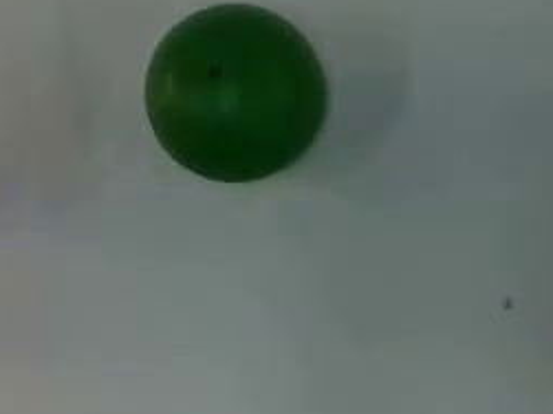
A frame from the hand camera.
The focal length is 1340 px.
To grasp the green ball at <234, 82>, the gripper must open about 4.2 centimetres.
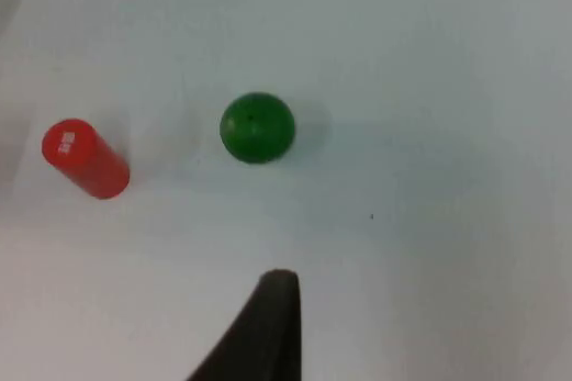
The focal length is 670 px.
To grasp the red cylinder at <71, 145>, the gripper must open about 2.5 centimetres.
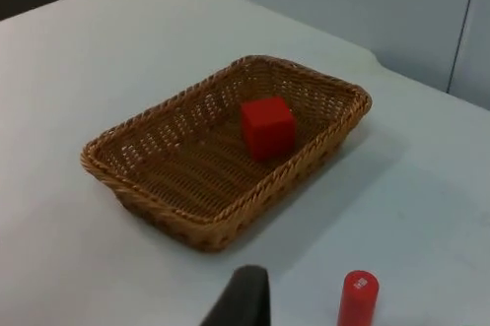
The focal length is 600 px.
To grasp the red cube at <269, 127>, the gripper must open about 6.0 centimetres.
